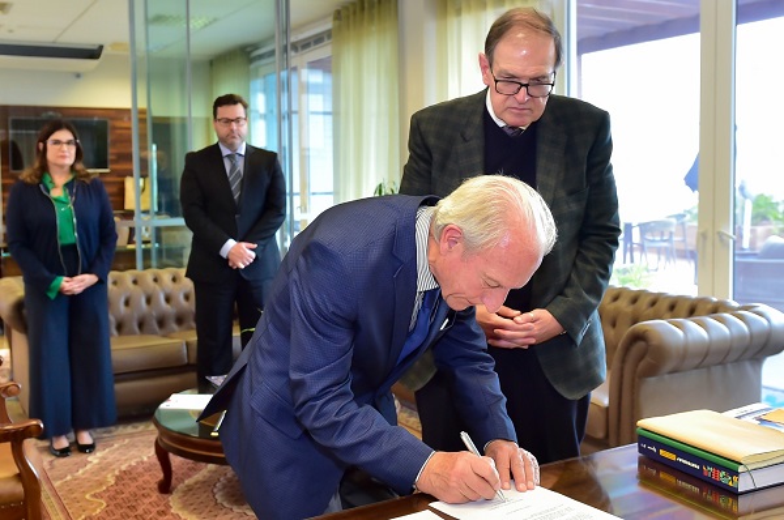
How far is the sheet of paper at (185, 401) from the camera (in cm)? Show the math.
Edge pixels: (158, 407), (212, 394)
Actual size ≈ 25.4 cm
Size in the image = √((212 − 158)² + (407 − 394)²) = 56 px
Focal length ≈ 860 px
Distance from the camera = focal length × actual size ÷ size in the image = 860 × 25.4 ÷ 56 = 390.1 cm
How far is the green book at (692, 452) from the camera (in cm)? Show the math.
Edge pixels: (636, 431), (747, 470)
Actual size ≈ 23.0 cm
Size in the image = √((747 − 636)² + (470 − 431)²) = 118 px
Distance from the camera = focal length × actual size ÷ size in the image = 860 × 23.0 ÷ 118 = 167.6 cm
